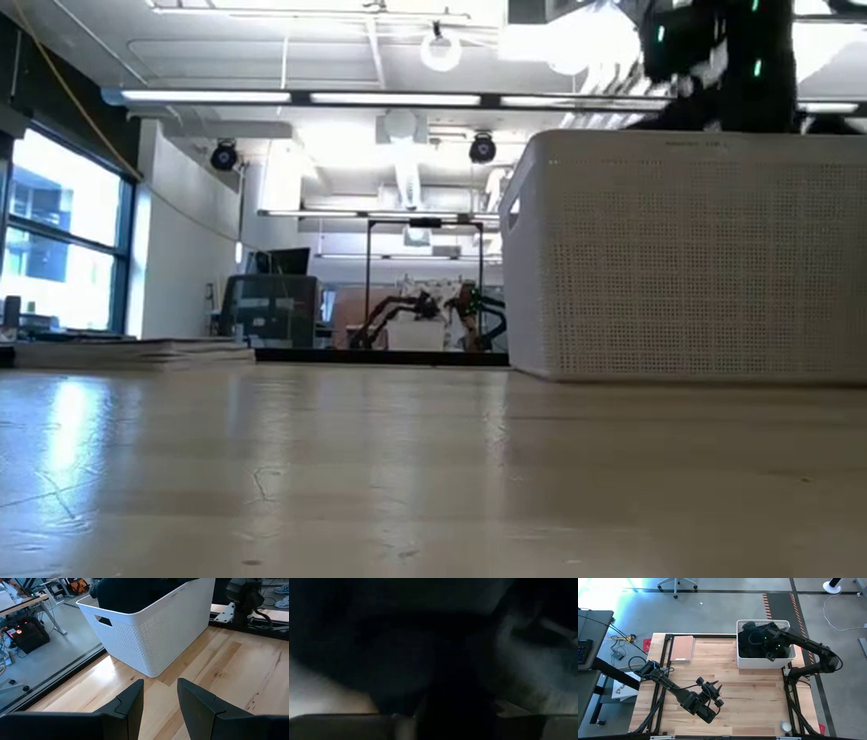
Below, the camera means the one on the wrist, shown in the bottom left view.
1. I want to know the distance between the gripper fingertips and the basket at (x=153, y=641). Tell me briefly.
Measured at the fingertips, my distance to the basket at (x=153, y=641) is 26.7cm.
